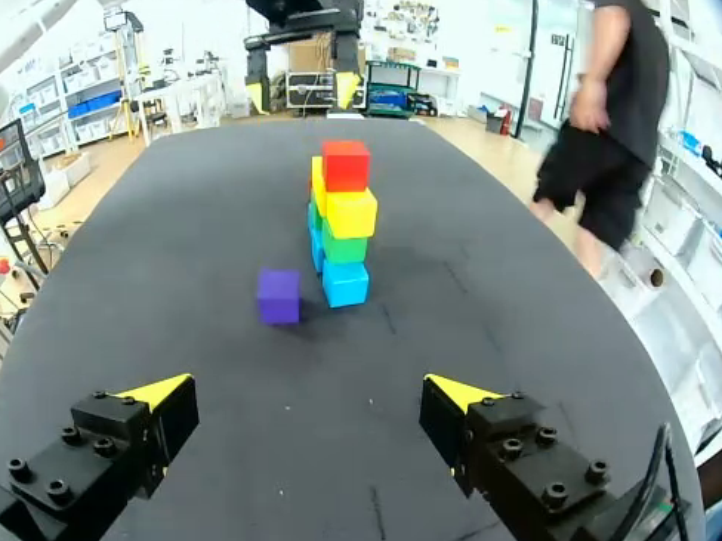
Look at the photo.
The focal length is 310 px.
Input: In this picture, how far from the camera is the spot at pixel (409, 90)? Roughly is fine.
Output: 382 cm.
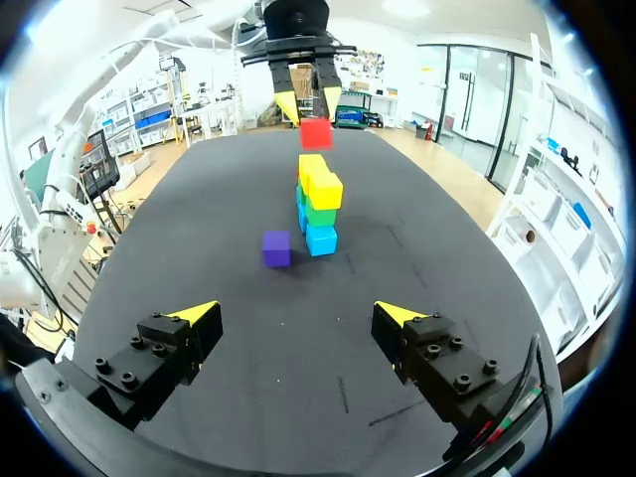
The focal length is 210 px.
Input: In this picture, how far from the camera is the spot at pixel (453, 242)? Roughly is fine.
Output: 27 cm.
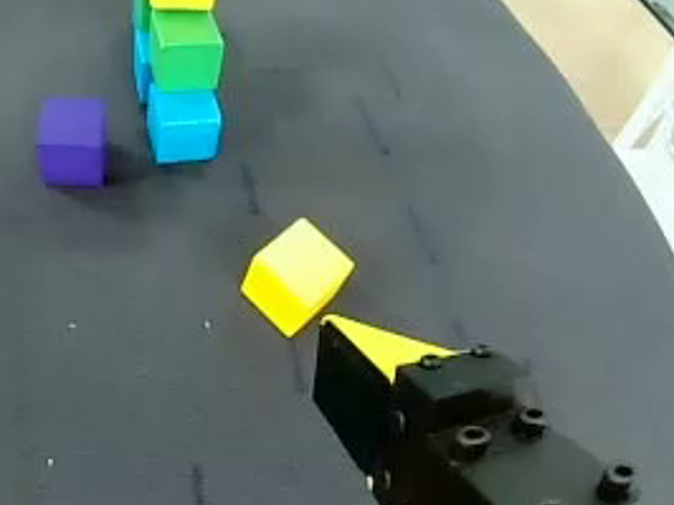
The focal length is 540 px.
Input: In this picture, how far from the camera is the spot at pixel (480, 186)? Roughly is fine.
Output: 31 cm.
